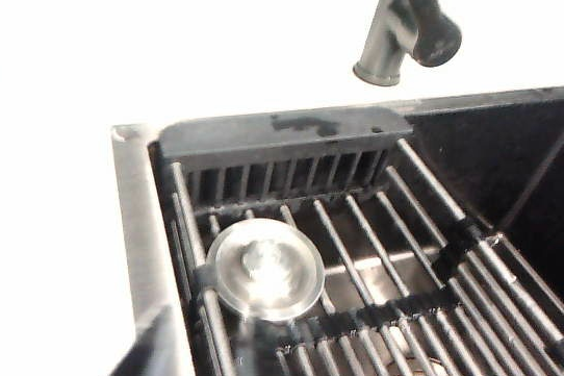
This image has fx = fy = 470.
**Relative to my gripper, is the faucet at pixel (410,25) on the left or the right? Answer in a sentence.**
The side of the gripper that the faucet at pixel (410,25) is on is the right.

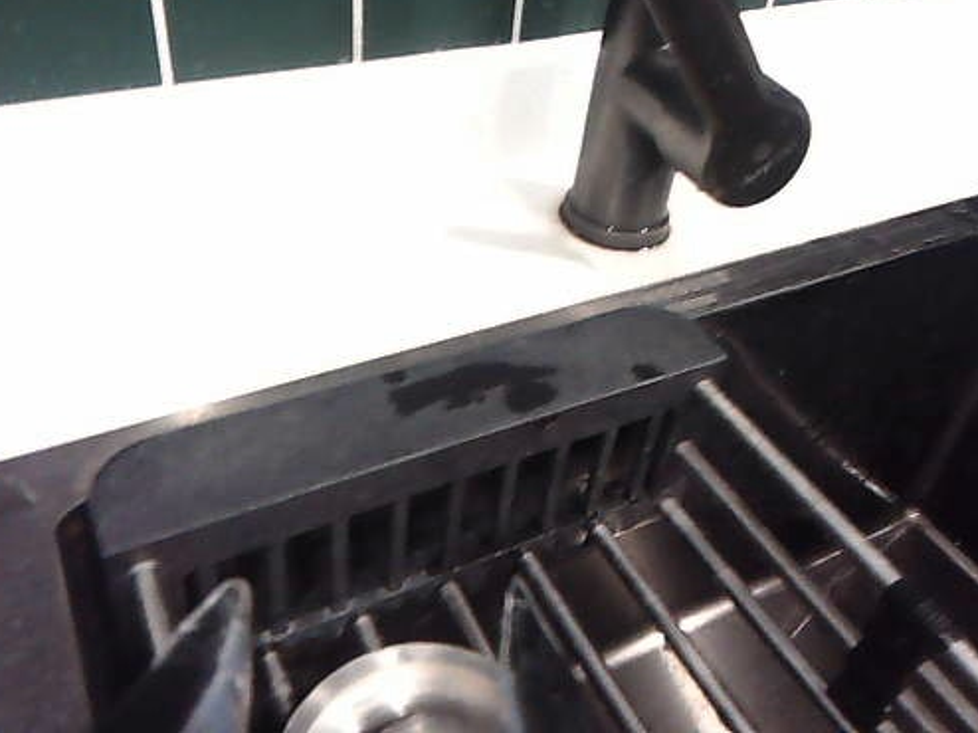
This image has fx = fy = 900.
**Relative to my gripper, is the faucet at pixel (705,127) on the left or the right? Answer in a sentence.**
The side of the gripper that the faucet at pixel (705,127) is on is the right.

